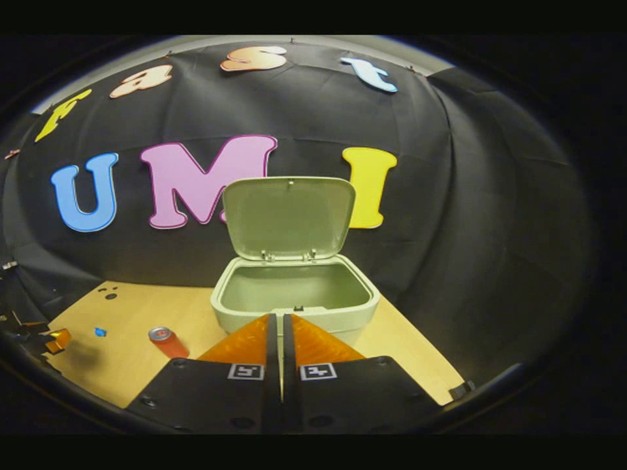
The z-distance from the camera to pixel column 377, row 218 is 65cm.
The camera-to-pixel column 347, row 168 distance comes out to 54cm.
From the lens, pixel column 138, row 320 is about 42cm away.
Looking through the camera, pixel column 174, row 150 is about 39cm away.
